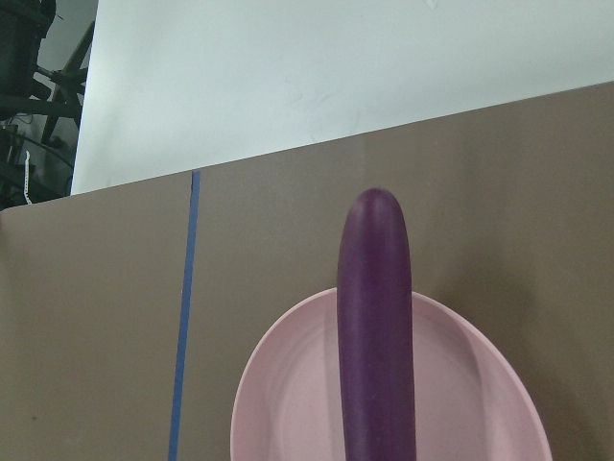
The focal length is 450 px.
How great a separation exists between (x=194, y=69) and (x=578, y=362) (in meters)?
0.56

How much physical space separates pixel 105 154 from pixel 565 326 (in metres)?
0.65

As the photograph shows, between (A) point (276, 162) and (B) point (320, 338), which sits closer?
(B) point (320, 338)

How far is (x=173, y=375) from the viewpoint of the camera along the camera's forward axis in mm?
393

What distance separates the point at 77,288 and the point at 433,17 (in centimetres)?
46.5

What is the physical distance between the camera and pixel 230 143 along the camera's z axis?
0.54m

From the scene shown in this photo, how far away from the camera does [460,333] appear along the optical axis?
0.829 ft

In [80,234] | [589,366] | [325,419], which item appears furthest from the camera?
[80,234]

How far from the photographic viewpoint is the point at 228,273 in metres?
0.38

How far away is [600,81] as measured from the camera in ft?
1.09

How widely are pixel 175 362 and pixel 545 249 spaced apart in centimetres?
30.8

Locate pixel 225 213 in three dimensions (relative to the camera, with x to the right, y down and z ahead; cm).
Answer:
(-7.2, -1.7, 39.3)

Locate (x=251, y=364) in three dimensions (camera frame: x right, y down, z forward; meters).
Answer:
(-0.039, 0.093, 0.314)

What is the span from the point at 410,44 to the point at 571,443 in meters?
0.36

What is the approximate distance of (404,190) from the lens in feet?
1.01

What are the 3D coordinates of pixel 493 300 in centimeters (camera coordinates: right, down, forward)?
(11.1, 4.0, 26.6)

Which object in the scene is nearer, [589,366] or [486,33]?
[589,366]

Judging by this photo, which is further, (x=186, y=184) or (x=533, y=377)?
(x=186, y=184)

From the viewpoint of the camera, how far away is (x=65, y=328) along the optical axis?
0.49 metres

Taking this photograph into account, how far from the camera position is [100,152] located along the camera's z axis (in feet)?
2.26

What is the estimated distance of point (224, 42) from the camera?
58.4 centimetres

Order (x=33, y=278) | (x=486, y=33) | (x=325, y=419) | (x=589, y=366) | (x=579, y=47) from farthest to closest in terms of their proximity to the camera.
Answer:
(x=33, y=278)
(x=486, y=33)
(x=579, y=47)
(x=325, y=419)
(x=589, y=366)

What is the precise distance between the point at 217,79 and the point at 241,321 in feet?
1.15
